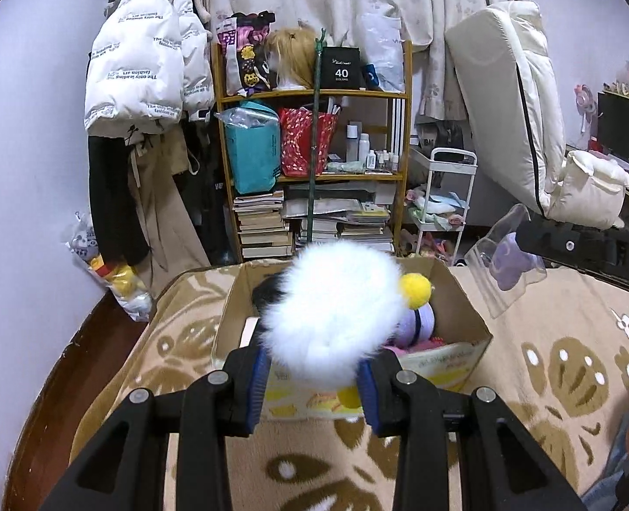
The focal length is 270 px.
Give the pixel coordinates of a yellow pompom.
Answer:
(416, 289)

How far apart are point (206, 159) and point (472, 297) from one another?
40.80 inches

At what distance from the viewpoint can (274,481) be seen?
18.8 centimetres

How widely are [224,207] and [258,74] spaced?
0.537m

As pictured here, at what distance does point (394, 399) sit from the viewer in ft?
0.234

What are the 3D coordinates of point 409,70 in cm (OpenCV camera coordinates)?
(34.4, -66.8, 75.9)

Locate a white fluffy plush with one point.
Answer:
(337,309)

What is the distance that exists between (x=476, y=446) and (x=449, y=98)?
50.58 inches

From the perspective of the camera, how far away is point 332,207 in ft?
3.477

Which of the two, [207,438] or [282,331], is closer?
[207,438]

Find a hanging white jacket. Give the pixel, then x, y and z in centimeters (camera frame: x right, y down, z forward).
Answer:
(141, 60), at (-42.4, -48.2, 42.5)

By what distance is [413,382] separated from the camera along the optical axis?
7.3 cm

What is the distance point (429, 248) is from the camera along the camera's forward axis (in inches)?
44.52

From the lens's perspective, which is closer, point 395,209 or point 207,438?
point 207,438

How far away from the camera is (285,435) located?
0.763 feet

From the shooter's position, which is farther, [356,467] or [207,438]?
[356,467]

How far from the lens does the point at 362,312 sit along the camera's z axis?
3.56 inches

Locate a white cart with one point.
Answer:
[446, 200]

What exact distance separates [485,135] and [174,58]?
1.103 meters

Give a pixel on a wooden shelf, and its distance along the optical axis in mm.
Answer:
(352, 177), 972 mm

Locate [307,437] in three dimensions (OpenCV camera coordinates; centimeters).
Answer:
(-0.6, 18.6, 23.0)

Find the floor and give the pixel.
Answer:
(64, 398)

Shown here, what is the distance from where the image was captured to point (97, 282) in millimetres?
866
